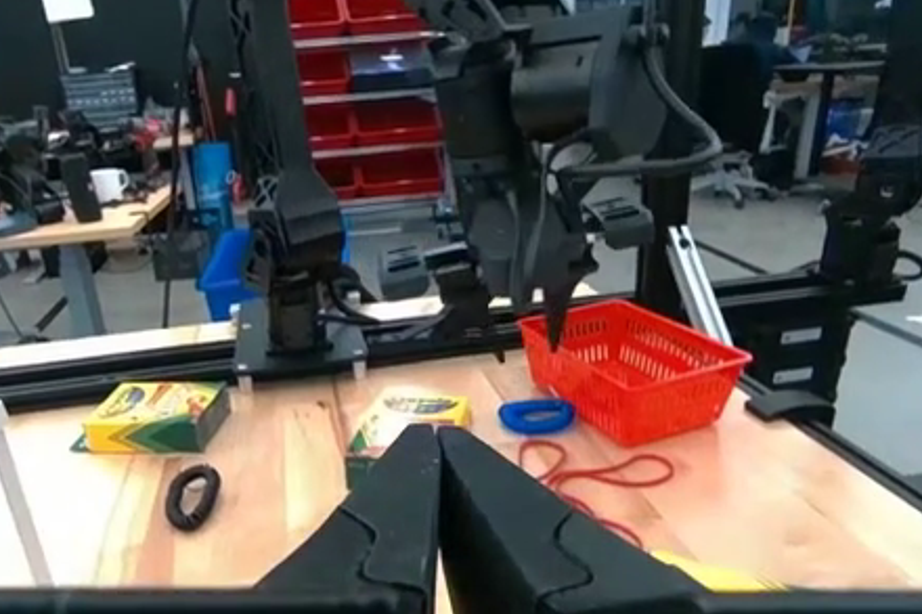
The red basket @ (619, 392) is approximately 6.5 in in width.
The distance from the camera to the red basket @ (619, 392) is 18.9 in.
